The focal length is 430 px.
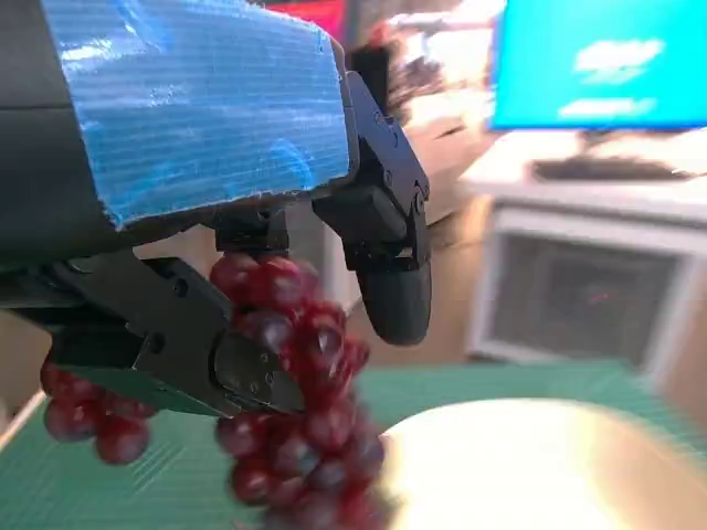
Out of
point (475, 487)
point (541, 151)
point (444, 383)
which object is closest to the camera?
point (475, 487)

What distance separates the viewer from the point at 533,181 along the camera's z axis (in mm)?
1089

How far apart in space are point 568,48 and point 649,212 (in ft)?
1.48

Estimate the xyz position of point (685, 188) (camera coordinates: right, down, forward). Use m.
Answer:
(0.802, -0.191, 1.032)

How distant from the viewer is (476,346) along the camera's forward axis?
1.56m

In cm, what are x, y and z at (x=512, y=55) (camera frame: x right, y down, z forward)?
(41.5, -55.0, 111.4)

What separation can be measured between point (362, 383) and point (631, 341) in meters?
1.28

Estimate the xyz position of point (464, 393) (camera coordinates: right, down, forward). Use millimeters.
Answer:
(109, 122, 419)

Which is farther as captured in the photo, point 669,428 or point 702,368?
point 702,368

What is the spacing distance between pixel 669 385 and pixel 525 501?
4.648 ft

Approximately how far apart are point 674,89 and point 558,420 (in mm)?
1083

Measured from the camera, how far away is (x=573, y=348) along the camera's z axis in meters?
1.45

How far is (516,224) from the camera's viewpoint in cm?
113.0

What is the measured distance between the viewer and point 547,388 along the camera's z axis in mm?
423

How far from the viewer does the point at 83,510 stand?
1.004 feet

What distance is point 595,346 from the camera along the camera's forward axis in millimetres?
1418

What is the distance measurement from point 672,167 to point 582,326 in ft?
1.78

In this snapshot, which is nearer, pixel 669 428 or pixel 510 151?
pixel 669 428

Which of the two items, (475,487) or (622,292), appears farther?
(622,292)

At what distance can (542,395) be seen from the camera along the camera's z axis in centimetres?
41.3

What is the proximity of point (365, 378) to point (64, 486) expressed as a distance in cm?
26.5

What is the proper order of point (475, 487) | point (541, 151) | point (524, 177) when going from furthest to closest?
1. point (541, 151)
2. point (524, 177)
3. point (475, 487)

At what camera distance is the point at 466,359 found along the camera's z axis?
5.202 ft
